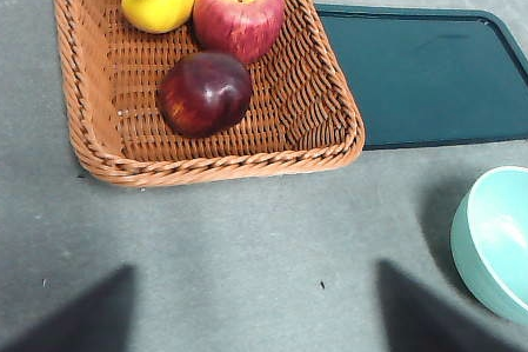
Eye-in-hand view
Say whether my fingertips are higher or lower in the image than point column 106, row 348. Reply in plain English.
In the image, the fingertips appear higher than point column 106, row 348.

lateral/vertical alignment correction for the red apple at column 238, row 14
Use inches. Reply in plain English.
0.6 inches to the left and 1.0 inches up, then it's aligned.

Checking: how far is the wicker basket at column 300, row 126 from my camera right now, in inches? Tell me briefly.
I'd estimate 16.2 inches.

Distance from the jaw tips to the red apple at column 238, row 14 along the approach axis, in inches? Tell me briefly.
Approx. 11.5 inches.

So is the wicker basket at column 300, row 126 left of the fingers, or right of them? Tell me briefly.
Pretty sure it's right.

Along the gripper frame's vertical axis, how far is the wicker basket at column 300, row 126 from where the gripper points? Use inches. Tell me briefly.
The gripper should go 2.3 inches down.

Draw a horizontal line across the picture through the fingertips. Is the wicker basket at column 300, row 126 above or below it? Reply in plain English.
The wicker basket at column 300, row 126 appears above the fingertips in the picture.

